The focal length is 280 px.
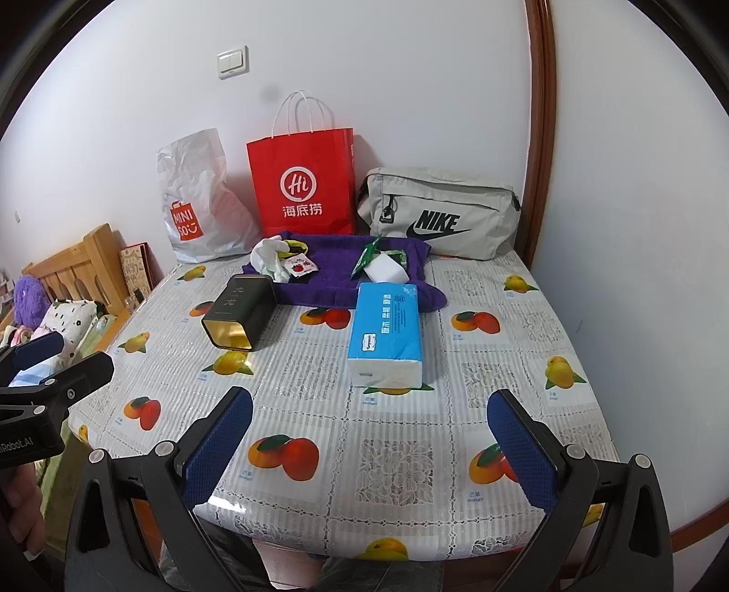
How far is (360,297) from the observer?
0.41 metres

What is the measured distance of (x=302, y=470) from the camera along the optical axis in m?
0.26

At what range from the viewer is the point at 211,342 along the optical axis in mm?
401

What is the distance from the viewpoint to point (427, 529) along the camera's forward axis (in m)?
0.21

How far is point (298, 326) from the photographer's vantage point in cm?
44.4

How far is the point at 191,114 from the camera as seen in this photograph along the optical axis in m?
0.53

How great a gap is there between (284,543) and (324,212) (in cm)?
62.8

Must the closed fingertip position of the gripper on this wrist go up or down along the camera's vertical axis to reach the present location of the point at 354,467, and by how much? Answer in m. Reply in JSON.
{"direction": "down", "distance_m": 0.131}

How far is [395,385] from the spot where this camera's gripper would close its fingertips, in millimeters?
223

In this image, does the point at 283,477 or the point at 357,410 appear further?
the point at 357,410

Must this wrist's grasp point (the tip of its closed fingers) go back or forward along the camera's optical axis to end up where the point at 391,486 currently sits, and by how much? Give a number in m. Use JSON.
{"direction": "forward", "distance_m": 0.116}

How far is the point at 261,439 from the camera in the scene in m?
0.29

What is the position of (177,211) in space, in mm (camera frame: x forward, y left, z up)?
(515, 454, 232)

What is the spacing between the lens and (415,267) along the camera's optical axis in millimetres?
515

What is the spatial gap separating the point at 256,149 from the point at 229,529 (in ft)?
2.27

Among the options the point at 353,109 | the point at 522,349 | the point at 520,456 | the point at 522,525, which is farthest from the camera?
the point at 353,109

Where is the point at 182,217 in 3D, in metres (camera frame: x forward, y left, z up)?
(0.525, 0.440, 0.215)

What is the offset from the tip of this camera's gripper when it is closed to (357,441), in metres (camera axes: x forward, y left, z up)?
(0.160, 0.015, -0.111)

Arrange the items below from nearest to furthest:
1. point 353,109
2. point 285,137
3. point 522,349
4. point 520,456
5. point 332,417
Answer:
point 520,456 < point 332,417 < point 522,349 < point 285,137 < point 353,109

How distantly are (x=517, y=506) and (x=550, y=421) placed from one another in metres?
0.12

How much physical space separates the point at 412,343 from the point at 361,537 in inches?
8.94

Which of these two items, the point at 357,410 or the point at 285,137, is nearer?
the point at 357,410

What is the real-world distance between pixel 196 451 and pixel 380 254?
0.48 meters

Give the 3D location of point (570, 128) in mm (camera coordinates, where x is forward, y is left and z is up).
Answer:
(441, -483, 440)

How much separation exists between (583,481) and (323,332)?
406 millimetres

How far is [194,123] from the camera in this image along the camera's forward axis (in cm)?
54.6

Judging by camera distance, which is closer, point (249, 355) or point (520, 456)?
point (520, 456)
